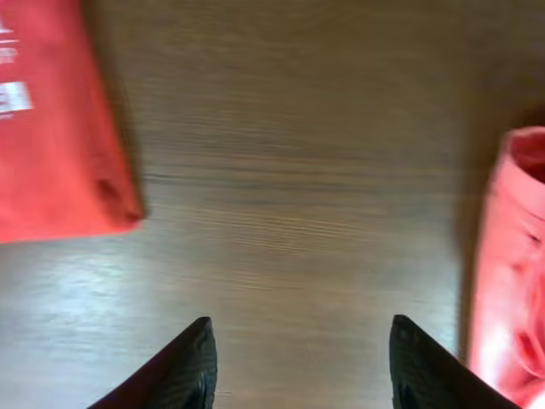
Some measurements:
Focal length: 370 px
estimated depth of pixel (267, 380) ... 0.29 metres
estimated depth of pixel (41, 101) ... 0.21 metres
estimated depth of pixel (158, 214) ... 0.25 metres
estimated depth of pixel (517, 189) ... 0.19 metres
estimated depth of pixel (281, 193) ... 0.23 metres
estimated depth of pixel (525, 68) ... 0.19 metres
